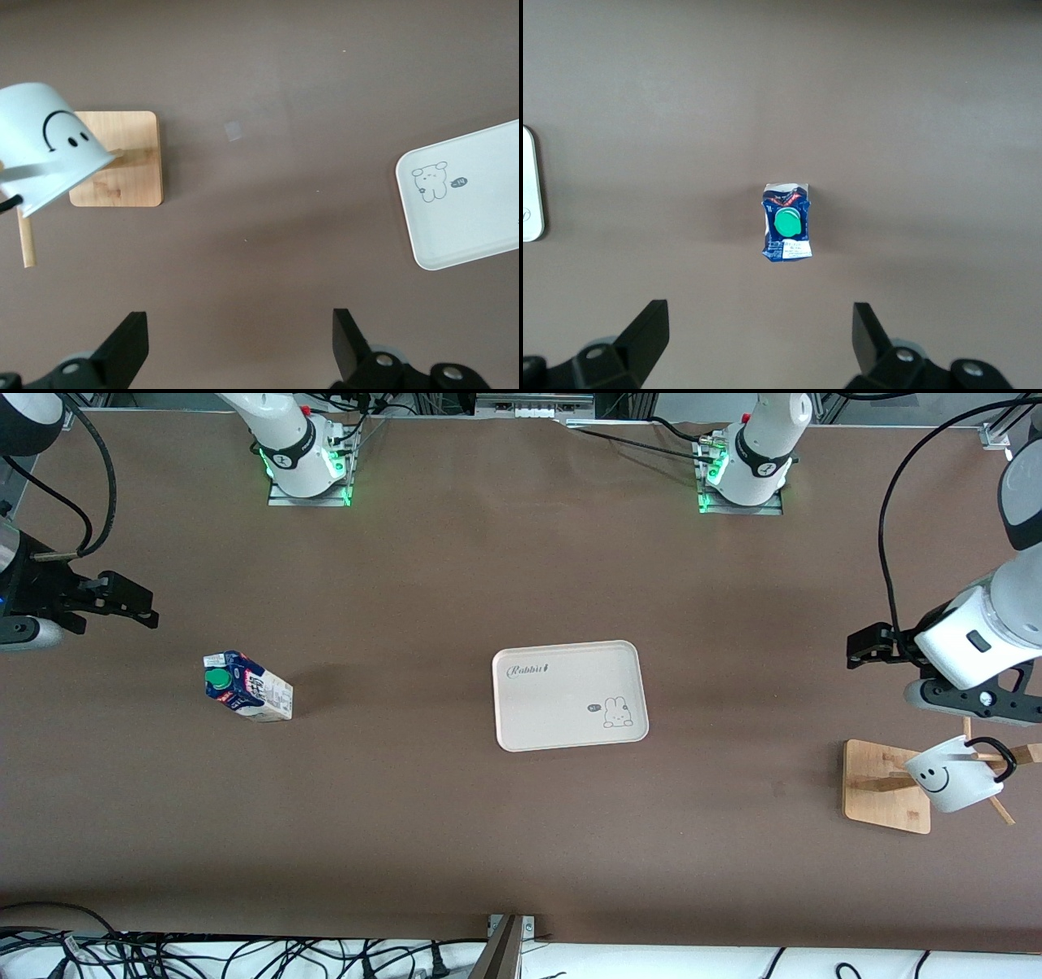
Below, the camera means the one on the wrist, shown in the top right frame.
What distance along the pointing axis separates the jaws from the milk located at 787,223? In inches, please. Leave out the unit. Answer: 9.1
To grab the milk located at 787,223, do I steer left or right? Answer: right
